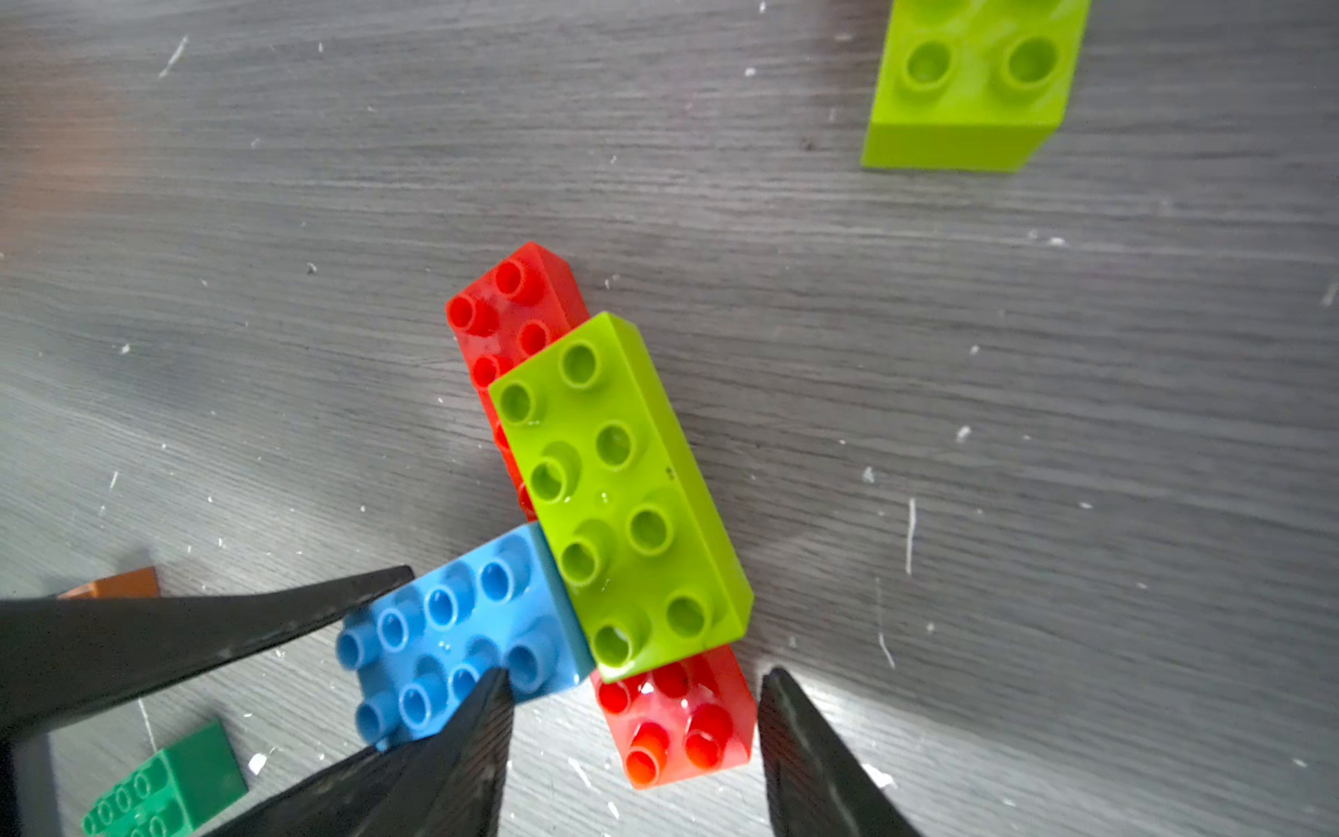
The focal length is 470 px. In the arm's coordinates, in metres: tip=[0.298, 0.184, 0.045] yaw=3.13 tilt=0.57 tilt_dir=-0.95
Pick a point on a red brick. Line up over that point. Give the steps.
Red brick: at (676, 725)
Spot straight below the gripper: (663, 665)
Gap right in the image ≈ 0.002 m
Gap up in the image ≈ -0.013 m
Image right, in the arm's axes = (cos(yaw), sin(yaw)) = (cos(3.13), sin(3.13)) = (-1.000, 0.012)
Image up, in the arm's axes = (-sin(yaw), cos(yaw)) = (-0.012, -1.000)
Move = gap right * image right + gap up * image up = 0.002 * (-1.000, 0.012) + (-0.013) * (-0.012, -1.000) = (-0.002, 0.013) m
Target = tip + move = (0.298, 0.184) + (-0.002, 0.013) = (0.296, 0.197) m
Distance to move = sqrt((-0.002)^2 + 0.013^2) = 0.013 m
Lined up to begin with (within 0.02 m)? 0.013 < 0.02, so yes
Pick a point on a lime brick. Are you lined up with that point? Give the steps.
Lime brick: at (970, 79)
Spot straight below the gripper: (663, 665)
Gap right in the image ≈ 0.057 m
Gap up in the image ≈ 0.111 m
Image right, in the arm's axes = (cos(yaw), sin(yaw)) = (cos(3.13), sin(3.13)) = (-1.000, 0.012)
Image up, in the arm's axes = (-sin(yaw), cos(yaw)) = (-0.012, -1.000)
Move = gap right * image right + gap up * image up = 0.057 * (-1.000, 0.012) + 0.111 * (-0.012, -1.000) = (-0.058, -0.110) m
Target = tip + move = (0.298, 0.184) + (-0.058, -0.110) = (0.240, 0.074) m
Distance to move = sqrt((-0.058)^2 + (-0.110)^2) = 0.124 m
Lined up (within 0.02 m)? 0.124 >= 0.02, so no
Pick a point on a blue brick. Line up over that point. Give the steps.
Blue brick: at (442, 637)
Spot straight below the gripper: (663, 665)
Gap right in the image ≈ -0.047 m
Gap up in the image ≈ 0.004 m
Image right, in the arm's axes = (cos(yaw), sin(yaw)) = (cos(3.13), sin(3.13)) = (-1.000, 0.012)
Image up, in the arm's axes = (-sin(yaw), cos(yaw)) = (-0.012, -1.000)
Move = gap right * image right + gap up * image up = -0.047 * (-1.000, 0.012) + 0.004 * (-0.012, -1.000) = (0.047, -0.005) m
Target = tip + move = (0.298, 0.184) + (0.047, -0.005) = (0.345, 0.179) m
Distance to move = sqrt(0.047^2 + (-0.005)^2) = 0.047 m
Lined up to begin with (within 0.02 m)? 0.047 >= 0.02, so no
